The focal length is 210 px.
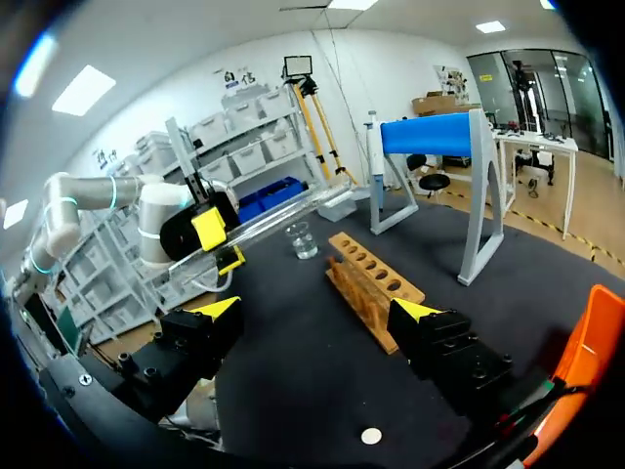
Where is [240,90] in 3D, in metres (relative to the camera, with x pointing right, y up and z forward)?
(-0.891, 1.611, 1.907)

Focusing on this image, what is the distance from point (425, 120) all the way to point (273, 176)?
223.2 centimetres

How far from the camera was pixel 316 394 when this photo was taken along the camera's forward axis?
22.0cm

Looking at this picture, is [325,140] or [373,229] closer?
[373,229]

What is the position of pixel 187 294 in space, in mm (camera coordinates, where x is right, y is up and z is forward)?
(-1418, -734, 1866)

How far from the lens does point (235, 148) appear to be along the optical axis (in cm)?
200.1

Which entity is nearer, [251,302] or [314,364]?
[314,364]

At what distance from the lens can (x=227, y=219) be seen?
244 millimetres

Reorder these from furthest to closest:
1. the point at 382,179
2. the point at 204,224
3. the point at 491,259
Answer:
1. the point at 382,179
2. the point at 491,259
3. the point at 204,224

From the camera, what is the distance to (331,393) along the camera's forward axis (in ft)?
0.71

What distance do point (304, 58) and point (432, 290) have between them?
1.94 metres

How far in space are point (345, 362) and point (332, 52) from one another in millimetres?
3209

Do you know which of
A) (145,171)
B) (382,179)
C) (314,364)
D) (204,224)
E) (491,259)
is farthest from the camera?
(145,171)

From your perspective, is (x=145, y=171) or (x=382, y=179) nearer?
(x=382, y=179)

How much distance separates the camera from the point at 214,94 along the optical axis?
1811 millimetres

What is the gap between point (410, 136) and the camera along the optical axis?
0.33m

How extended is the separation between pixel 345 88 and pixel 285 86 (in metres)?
1.11

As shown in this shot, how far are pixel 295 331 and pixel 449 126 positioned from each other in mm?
437

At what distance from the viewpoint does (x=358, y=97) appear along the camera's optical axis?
2.41 metres

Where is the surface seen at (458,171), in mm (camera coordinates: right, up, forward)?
(2139, 851, 2494)

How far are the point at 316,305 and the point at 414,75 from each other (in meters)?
3.96

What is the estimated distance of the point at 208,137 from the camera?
1535mm

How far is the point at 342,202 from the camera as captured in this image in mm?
685
